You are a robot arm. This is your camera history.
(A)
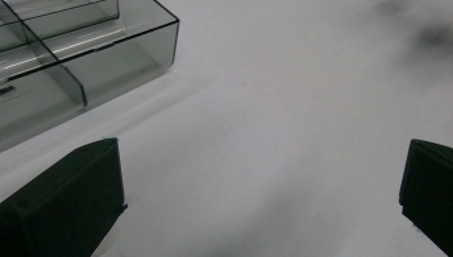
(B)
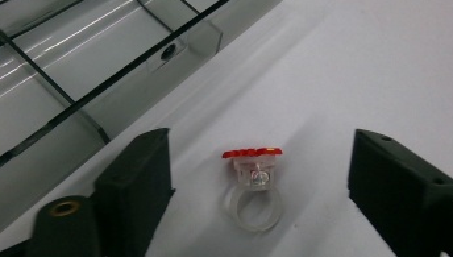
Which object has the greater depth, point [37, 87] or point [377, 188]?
Point [37, 87] is the more distant one.
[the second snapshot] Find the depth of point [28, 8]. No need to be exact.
Roughly 5 in from the viewpoint.
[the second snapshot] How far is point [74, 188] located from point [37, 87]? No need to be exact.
I'd say 2 in.
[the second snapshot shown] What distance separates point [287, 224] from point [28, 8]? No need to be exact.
roughly 6 in
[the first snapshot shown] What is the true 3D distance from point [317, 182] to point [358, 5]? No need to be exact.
About 10 in.
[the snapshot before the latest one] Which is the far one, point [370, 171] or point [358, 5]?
Point [358, 5], I'd say.
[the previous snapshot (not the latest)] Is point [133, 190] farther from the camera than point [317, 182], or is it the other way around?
Farther: point [317, 182]
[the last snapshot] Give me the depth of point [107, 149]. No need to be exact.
Somewhere near 5 in.
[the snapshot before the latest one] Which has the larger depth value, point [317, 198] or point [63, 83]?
point [317, 198]
